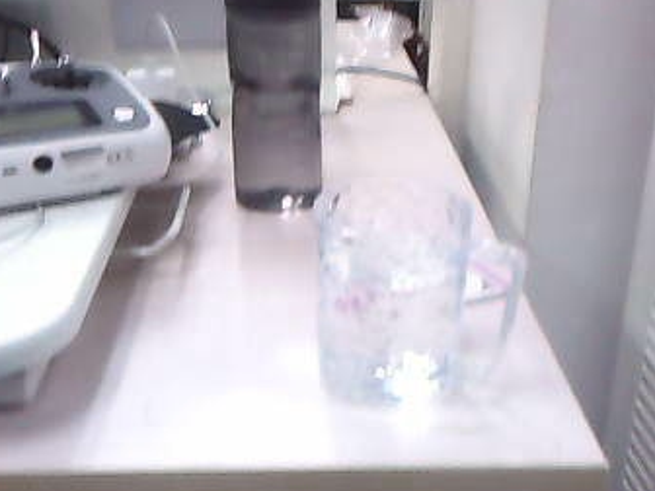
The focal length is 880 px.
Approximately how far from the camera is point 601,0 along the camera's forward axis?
0.601 m

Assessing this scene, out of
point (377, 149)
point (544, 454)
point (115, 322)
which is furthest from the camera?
point (377, 149)

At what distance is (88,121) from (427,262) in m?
0.259

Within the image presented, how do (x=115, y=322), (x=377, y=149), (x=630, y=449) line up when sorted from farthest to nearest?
(x=377, y=149), (x=630, y=449), (x=115, y=322)

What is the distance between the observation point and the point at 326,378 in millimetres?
453

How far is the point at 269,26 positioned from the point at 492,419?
1.129ft

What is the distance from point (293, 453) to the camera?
16.18 inches

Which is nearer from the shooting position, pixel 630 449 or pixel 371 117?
pixel 630 449

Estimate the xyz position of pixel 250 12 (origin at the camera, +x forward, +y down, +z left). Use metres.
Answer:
(0.642, -0.168, 0.056)

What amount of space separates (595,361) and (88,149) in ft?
1.404

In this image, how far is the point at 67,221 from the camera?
521 mm

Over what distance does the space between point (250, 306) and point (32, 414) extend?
14.9 centimetres

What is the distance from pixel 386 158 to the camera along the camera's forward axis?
0.783m

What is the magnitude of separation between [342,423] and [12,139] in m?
0.268

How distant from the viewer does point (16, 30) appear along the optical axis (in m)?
0.877

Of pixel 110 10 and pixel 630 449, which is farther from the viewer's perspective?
pixel 110 10

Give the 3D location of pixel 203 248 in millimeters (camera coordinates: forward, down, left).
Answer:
(614, 2, 86)

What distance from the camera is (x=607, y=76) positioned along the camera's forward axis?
621 millimetres

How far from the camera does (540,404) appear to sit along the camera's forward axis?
1.457ft

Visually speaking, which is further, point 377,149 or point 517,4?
point 377,149

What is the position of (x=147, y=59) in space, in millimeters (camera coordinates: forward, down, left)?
(963, -202, 196)

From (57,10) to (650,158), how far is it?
2.050 ft

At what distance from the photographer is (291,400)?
0.448 meters
